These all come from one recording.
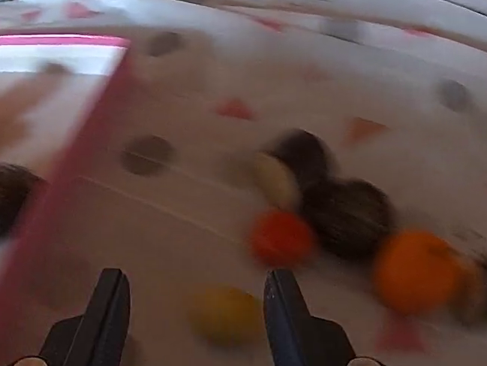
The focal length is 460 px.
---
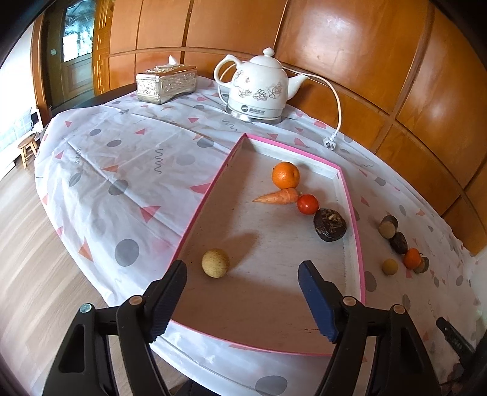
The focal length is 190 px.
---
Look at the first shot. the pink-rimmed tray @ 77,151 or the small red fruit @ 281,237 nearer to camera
The small red fruit.

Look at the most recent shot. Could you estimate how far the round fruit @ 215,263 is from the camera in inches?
Approximately 6.1 inches.

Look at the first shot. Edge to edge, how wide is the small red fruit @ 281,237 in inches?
Approximately 1.1 inches.

